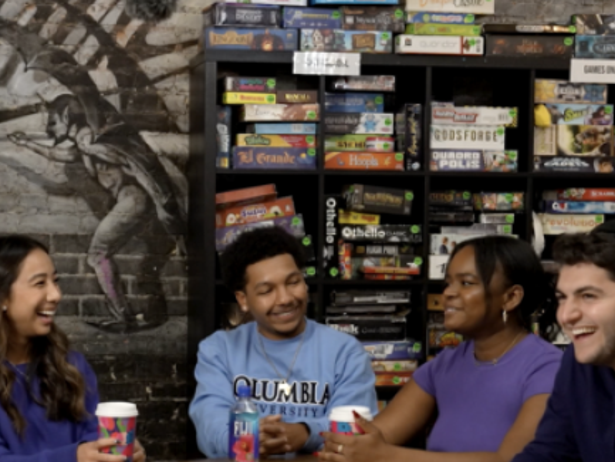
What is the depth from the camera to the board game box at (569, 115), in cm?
524.2
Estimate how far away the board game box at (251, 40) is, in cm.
498.0
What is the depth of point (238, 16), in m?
4.97
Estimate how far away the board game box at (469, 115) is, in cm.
519.1
